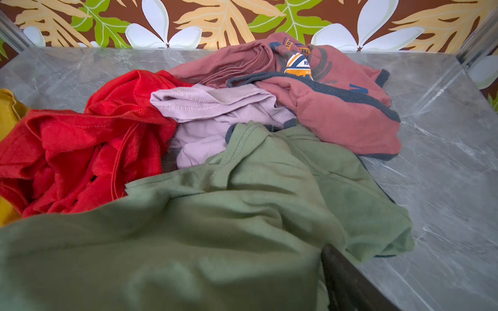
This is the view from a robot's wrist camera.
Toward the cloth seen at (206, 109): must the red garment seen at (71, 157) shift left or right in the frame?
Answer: right
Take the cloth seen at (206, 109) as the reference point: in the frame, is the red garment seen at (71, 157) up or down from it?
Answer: down
